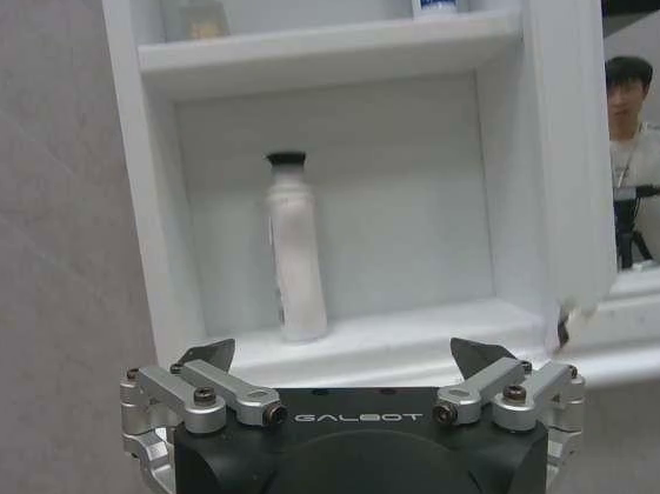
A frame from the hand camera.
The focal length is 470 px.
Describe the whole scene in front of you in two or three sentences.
I see a white shelf unit against a grey wall, with a pale, black-topped bottle standing on its own in the main compartment and parts of other items on the shelf above. At the right, a dark-haired person in a light top can be seen, with dark equipment in front of them. My black and silver gripper, marked GALBOT, fills the bottom of the view.
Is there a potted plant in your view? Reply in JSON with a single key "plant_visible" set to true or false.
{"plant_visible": false}
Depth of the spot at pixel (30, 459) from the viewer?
40.8 centimeters.
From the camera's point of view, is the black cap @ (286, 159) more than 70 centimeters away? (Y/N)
N.
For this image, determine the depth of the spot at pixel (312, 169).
40.5 centimeters.
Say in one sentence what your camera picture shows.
A pale bottle with a black top stands on a white shelf, with my gripper at the bottom of the view and a person visible at the right.
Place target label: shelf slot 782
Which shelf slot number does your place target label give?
The label gives shelf slot 782.
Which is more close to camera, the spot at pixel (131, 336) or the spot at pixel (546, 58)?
The spot at pixel (546, 58).
